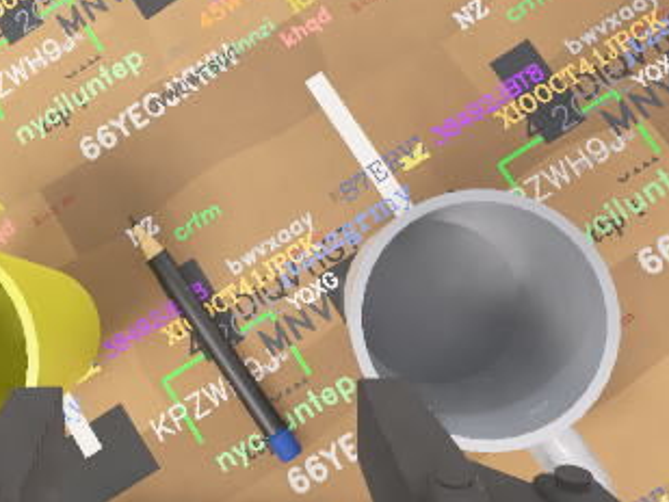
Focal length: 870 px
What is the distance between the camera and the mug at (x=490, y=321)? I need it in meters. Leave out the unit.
0.330
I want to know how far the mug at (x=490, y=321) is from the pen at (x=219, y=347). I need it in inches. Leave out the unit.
3.9
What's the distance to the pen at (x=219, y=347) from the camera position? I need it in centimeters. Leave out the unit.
32.4
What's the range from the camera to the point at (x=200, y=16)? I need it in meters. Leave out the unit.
0.334
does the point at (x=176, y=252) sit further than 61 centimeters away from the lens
no
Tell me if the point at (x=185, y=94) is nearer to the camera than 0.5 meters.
yes
